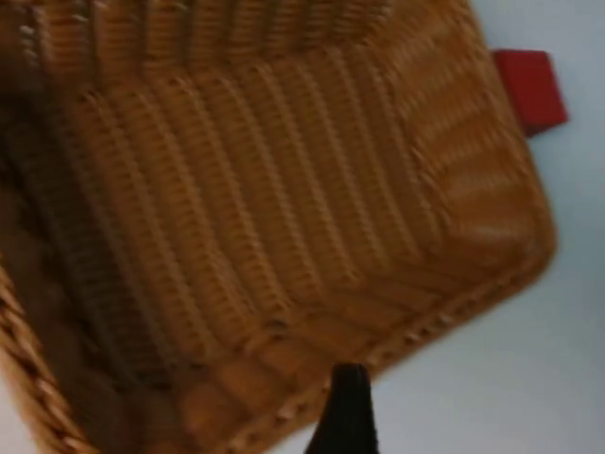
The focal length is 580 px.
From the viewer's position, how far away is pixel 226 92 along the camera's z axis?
32.0 cm

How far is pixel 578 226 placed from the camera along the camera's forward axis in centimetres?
42.1

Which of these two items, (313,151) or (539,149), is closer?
(313,151)

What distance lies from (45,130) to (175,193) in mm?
66

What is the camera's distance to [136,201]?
0.943 feet

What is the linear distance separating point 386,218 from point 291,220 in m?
0.064

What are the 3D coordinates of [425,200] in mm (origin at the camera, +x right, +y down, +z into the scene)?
(76, -23, 369)

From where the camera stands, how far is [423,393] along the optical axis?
0.336 meters

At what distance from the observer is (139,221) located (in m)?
0.286

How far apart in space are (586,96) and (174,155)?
0.333 metres

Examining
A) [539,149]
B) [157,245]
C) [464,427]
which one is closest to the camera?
[157,245]

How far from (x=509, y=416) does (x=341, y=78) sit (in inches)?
9.10

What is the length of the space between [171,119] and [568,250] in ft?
0.939

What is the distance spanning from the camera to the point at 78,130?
0.282 meters

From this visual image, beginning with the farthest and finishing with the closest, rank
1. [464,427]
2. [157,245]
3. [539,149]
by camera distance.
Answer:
[539,149] > [464,427] > [157,245]

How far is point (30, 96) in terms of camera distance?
10.79 inches

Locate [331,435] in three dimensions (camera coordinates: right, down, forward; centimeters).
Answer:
(0.4, 3.0, 8.8)

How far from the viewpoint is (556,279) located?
0.401 meters

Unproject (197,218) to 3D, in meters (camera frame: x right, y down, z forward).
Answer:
(-0.056, -0.010, 0.300)

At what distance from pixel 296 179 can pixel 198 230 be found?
0.215 feet

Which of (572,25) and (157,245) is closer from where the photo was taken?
(157,245)

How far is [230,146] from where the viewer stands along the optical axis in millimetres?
315
